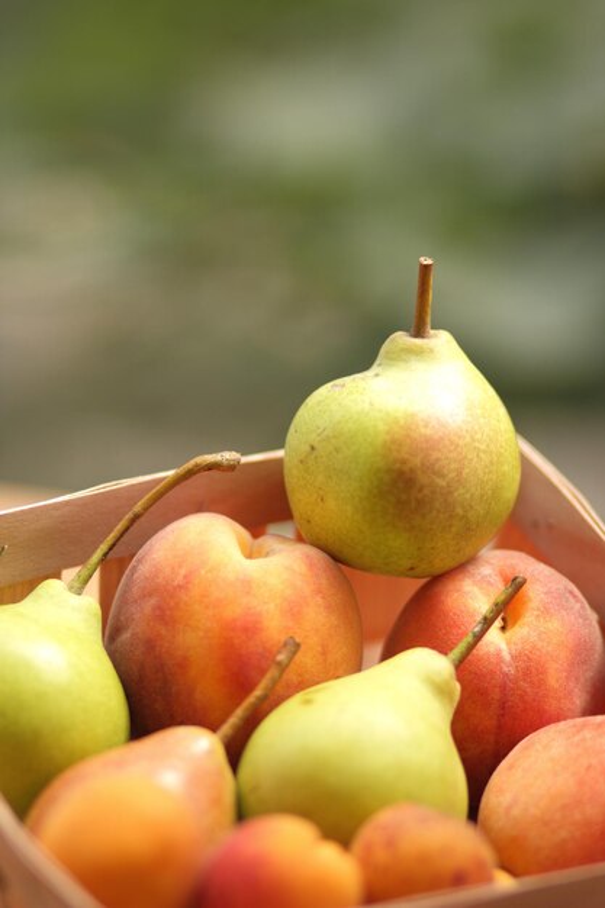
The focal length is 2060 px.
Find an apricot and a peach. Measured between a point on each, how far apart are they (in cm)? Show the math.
Apricot: pixel (420, 852), depth: about 46.5 cm
Peach: pixel (225, 621), depth: about 56.0 cm
Offset across the image: about 6.5 cm
Depth offset = 56.0 - 46.5 = 9.5 cm
Straight-line distance = sqrt(offset across the image^2 + depth offset^2) = sqrt(6.5^2 + 9.5^2) = 11.5 cm
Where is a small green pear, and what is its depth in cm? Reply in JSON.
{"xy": [404, 456], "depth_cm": 57.5}
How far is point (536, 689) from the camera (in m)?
0.579
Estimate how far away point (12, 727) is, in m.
0.521
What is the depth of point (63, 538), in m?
0.618
